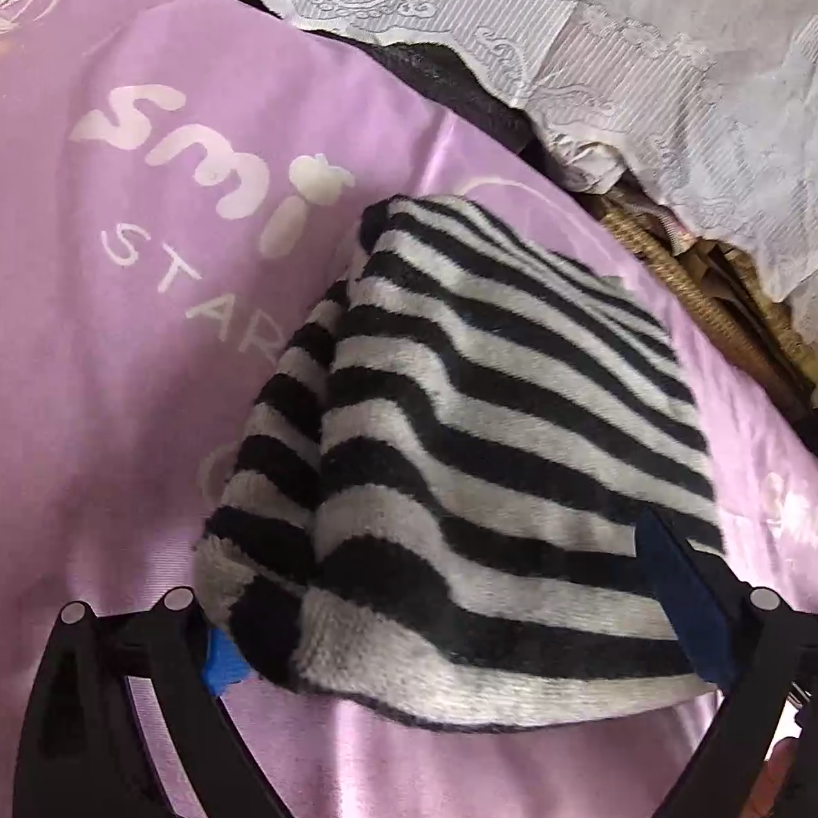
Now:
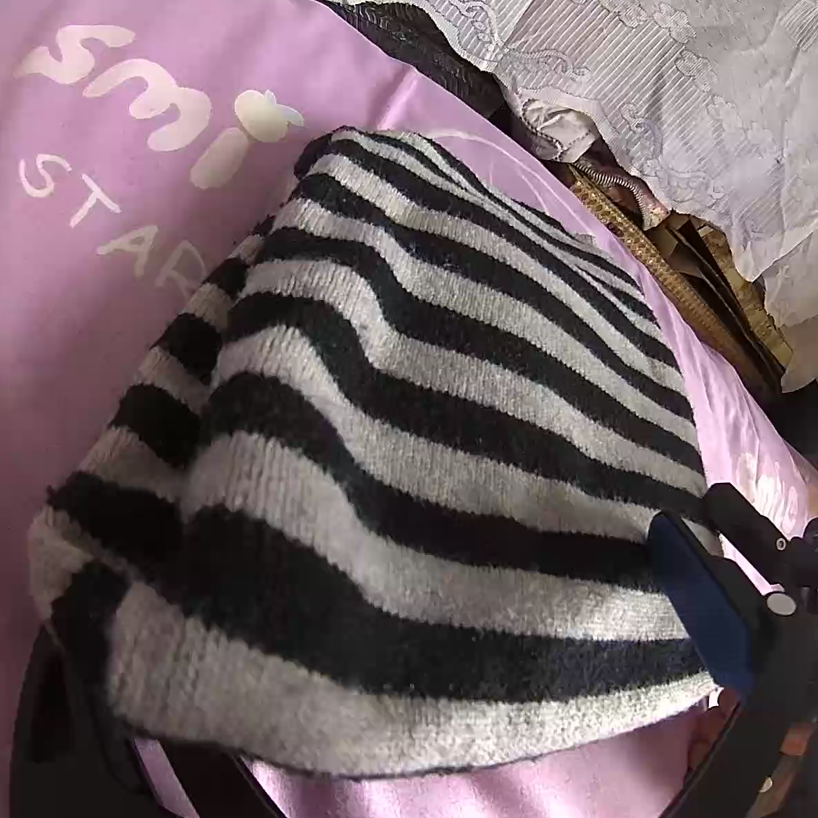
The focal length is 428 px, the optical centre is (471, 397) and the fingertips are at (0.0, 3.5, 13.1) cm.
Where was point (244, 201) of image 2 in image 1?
[310, 266]
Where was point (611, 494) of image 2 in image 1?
[628, 520]
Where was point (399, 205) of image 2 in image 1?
[454, 275]
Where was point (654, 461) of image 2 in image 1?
[668, 491]
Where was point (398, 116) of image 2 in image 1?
[440, 165]
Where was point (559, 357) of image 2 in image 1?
[588, 406]
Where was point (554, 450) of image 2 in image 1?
[582, 487]
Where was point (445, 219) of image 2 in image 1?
[493, 286]
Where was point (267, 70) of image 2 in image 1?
[315, 131]
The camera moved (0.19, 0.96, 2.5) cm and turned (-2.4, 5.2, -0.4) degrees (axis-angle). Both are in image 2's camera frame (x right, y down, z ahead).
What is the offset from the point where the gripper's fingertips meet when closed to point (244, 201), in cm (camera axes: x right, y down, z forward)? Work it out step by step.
Same point in image 1: (310, 266)
Lens distortion: too large to triangulate
Estimated depth: about 12.1 cm
Right of the camera: about -7.9 cm
Down from the camera: about -6.8 cm
From the fingertips = (right, down, depth) - fingertips = (-7.9, -6.8, 12.1) - (0.0, 3.5, 13.1) = (-7.9, -10.3, -1.0) cm
Is that point where the fingertips would close? no
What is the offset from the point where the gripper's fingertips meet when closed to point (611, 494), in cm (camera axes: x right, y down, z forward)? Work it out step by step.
Same point in image 1: (628, 520)
Lens distortion: too large to triangulate
Estimated depth: about 11.8 cm
Right of the camera: about 4.1 cm
Down from the camera: about 2.8 cm
From the fingertips = (right, down, depth) - fingertips = (4.1, 2.8, 11.8) - (0.0, 3.5, 13.1) = (4.1, -0.7, -1.3) cm
Is that point where the fingertips would close? maybe
